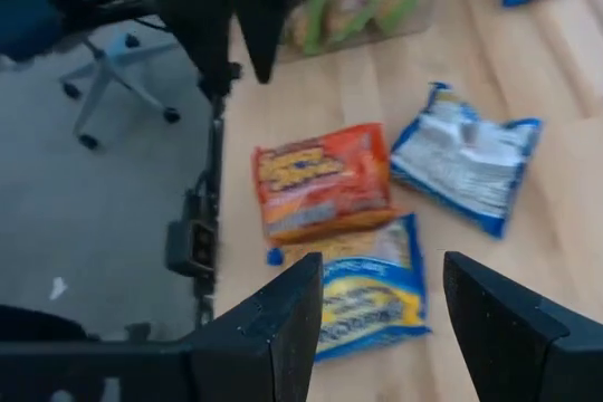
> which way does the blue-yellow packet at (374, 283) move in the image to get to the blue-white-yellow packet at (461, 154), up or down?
up
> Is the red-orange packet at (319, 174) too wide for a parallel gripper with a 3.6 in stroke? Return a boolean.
True
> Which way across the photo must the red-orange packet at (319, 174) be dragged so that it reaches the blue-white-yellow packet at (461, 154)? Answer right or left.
right
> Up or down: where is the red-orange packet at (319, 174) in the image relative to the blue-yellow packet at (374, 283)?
up
